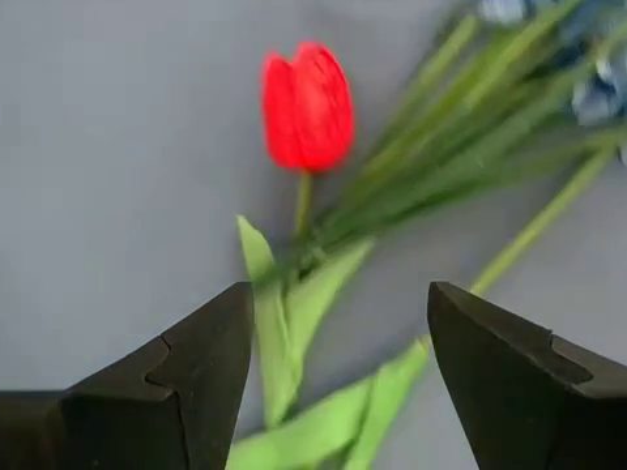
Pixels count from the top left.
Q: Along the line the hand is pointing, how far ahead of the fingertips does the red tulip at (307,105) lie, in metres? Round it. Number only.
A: 0.07
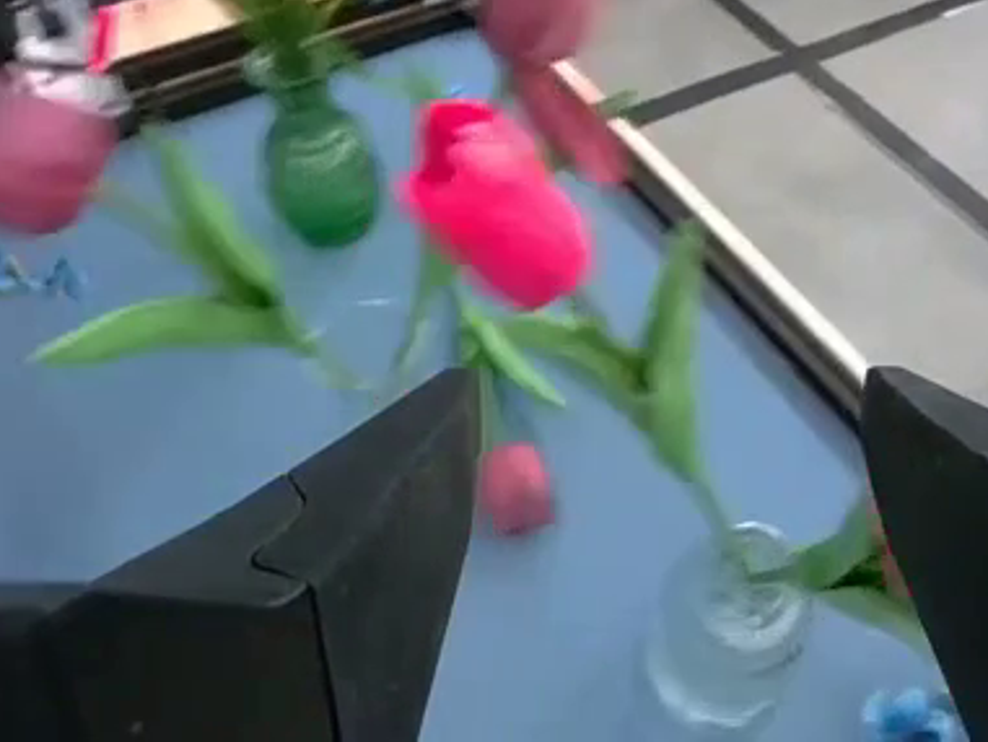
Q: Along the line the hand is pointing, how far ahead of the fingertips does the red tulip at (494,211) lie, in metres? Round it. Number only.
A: 0.06
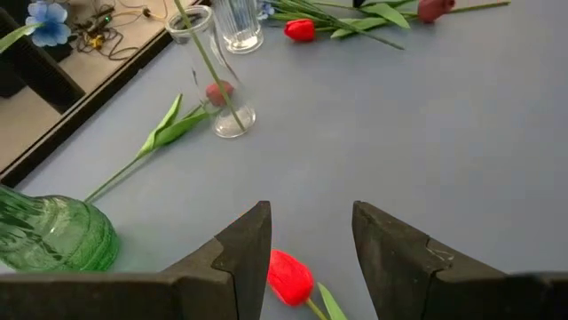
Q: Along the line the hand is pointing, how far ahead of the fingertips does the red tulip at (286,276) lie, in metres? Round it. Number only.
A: 0.09
